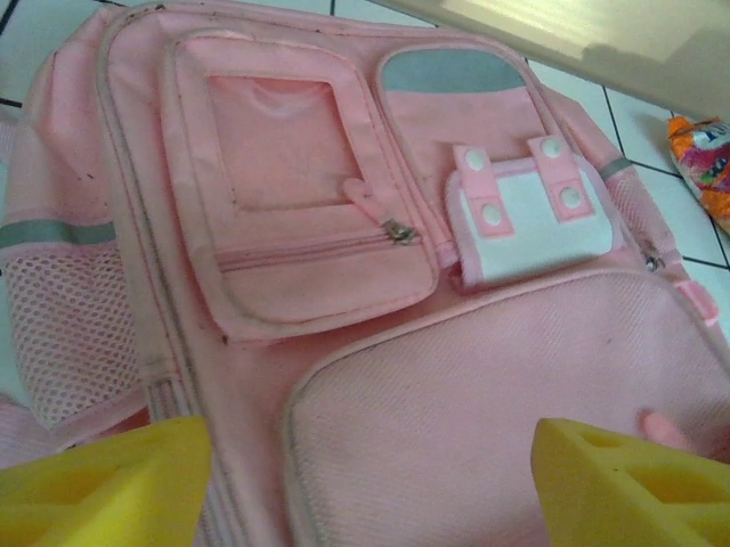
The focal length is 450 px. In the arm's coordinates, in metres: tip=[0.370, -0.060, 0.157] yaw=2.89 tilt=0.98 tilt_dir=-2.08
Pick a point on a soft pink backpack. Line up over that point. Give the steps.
Soft pink backpack: pixel (389, 255)
Going straight down, the gripper lands at: (281, 468)
Offset right in the image ≈ 0.043 m
Offset up in the image ≈ 0.097 m
Image right, in the arm's axes = (cos(yaw), sin(yaw)) = (cos(2.89), sin(2.89)) = (-0.969, 0.249)
Image up, in the arm's axes = (-sin(yaw), cos(yaw)) = (-0.249, -0.969)
Move = offset right × image right + offset up × image up = 0.043 × (-0.969, 0.249) + 0.097 × (-0.249, -0.969) = (-0.066, -0.083) m
Goal = tip + move = (0.370, -0.060) + (-0.066, -0.083) = (0.304, -0.143) m
Length of the move = √((-0.066)² + (-0.083)²) = 0.106 m
Lined up before moving (within 0.02 m)? 0.106 ≥ 0.02, so no
